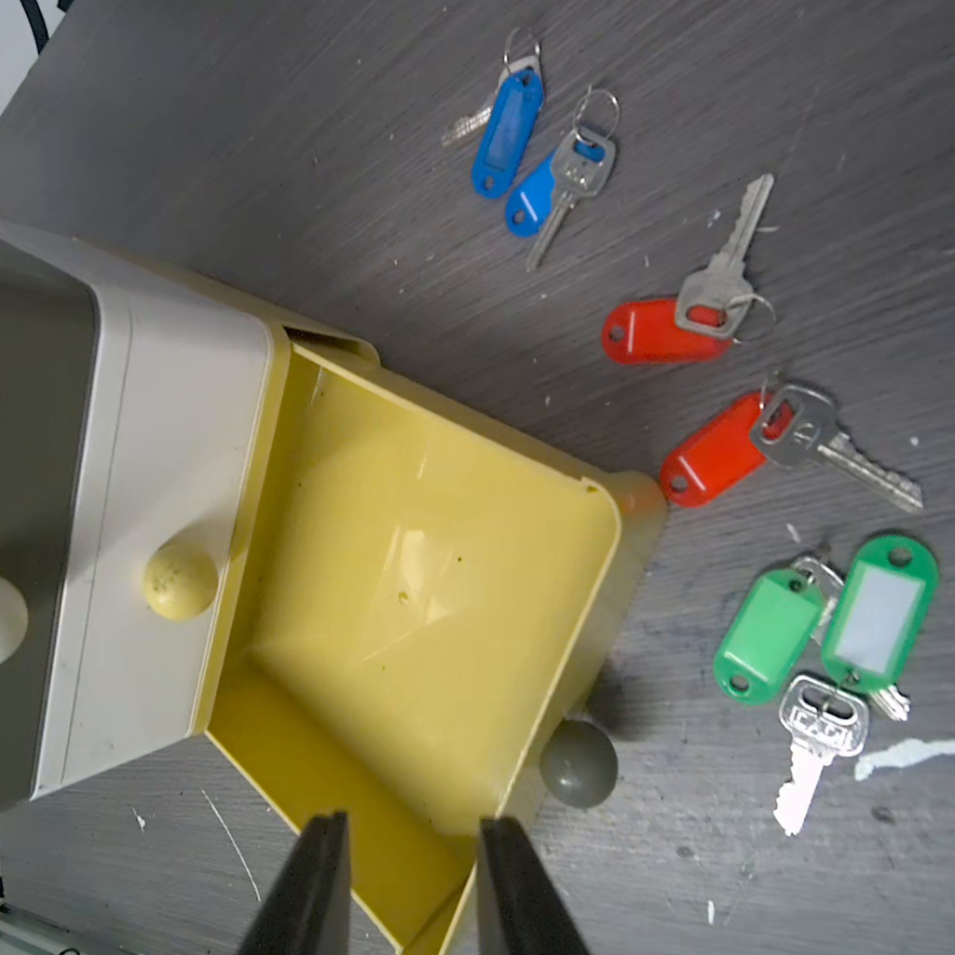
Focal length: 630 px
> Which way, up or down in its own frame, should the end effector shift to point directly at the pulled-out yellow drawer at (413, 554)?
Down
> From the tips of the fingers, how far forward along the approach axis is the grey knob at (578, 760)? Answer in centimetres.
~10.2 centimetres
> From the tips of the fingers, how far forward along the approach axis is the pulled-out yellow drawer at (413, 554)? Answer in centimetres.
~20.8 centimetres
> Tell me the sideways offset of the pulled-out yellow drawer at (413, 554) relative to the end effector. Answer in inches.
Left 0.4 inches
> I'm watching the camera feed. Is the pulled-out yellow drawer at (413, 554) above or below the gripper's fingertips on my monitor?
Above
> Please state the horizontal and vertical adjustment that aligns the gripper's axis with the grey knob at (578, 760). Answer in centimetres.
Right 5.3 centimetres / down 9.8 centimetres
